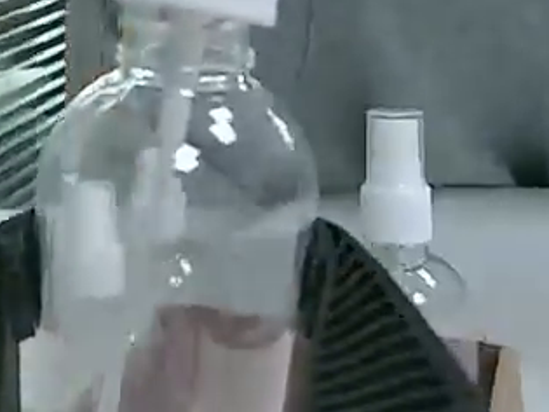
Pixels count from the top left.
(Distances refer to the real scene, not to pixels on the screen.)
the spot at pixel [333, 411]–the spot at pixel [164, 346] distance: 1.4 inches
camera depth of the spot at pixel [333, 411]: 3.8 inches
real distance the spot at pixel [419, 14] to the spot at pixel [196, 384]: 14.9 inches
foreground pick, the spot at pixel [464, 245] vs the spot at pixel [196, 384]: the spot at pixel [196, 384]
the spot at pixel [295, 222] distance from viewpoint: 4.8 inches
the spot at pixel [438, 25] distance from the spot at pixel [464, 245]: 4.9 inches
the spot at pixel [438, 25] z-depth: 18.3 inches
